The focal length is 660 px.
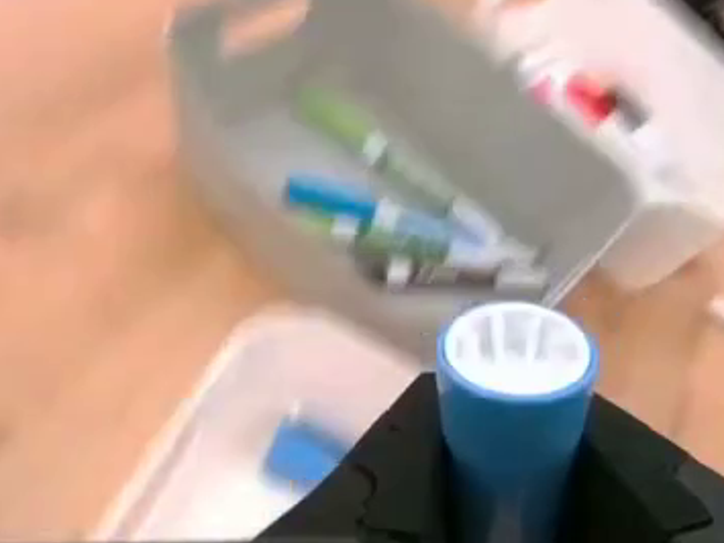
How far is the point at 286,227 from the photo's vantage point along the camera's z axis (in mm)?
271

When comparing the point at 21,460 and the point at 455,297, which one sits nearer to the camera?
the point at 21,460

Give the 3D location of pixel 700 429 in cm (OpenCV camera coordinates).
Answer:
(17.9, 8.4, 33.2)

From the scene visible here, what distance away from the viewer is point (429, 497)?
6.6 centimetres

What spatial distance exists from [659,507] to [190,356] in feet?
0.80

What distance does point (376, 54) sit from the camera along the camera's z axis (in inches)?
13.86

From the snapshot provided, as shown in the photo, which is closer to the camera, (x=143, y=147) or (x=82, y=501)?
(x=82, y=501)

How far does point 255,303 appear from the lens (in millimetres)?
304

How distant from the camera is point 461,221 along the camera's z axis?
35.0cm

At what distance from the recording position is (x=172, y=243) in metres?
0.31

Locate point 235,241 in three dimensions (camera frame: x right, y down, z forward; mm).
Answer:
(-58, -14, 317)

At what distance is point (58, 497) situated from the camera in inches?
9.59

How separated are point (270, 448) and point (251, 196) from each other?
0.332 feet

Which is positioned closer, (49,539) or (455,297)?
(49,539)

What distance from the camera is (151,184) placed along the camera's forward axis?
1.059 feet

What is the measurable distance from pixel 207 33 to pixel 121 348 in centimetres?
13.8

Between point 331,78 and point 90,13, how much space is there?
5.20 inches
